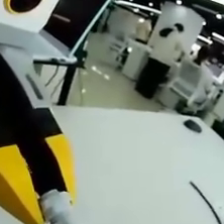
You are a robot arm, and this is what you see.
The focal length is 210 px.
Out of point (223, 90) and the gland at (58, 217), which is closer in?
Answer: the gland at (58, 217)
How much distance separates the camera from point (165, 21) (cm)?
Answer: 526.3 centimeters
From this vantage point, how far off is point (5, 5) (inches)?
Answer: 4.3 inches
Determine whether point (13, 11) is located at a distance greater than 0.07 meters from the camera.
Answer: yes
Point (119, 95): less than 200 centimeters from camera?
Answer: no
